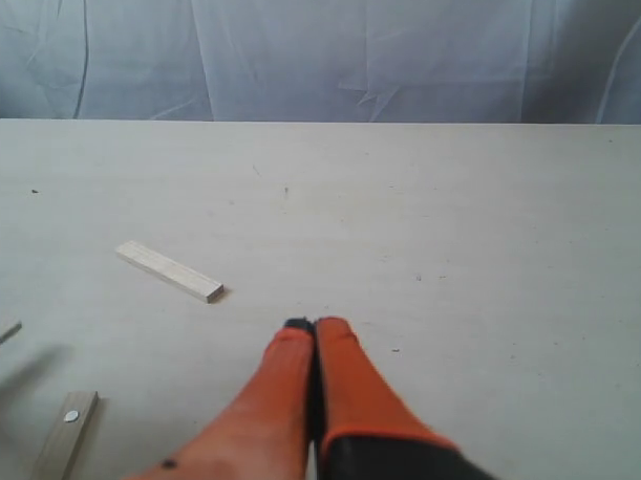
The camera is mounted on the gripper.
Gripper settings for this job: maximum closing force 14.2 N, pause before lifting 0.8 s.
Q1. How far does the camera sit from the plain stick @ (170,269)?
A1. approximately 0.416m

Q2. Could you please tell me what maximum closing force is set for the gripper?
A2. The maximum closing force is set to 14.2 N.

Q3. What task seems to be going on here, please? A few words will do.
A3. Handling small wooden pieces on a table

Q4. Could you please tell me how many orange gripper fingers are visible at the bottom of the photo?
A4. Two fingers

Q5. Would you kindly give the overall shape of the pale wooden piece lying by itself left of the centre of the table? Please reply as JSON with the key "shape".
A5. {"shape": "long rectangular block"}

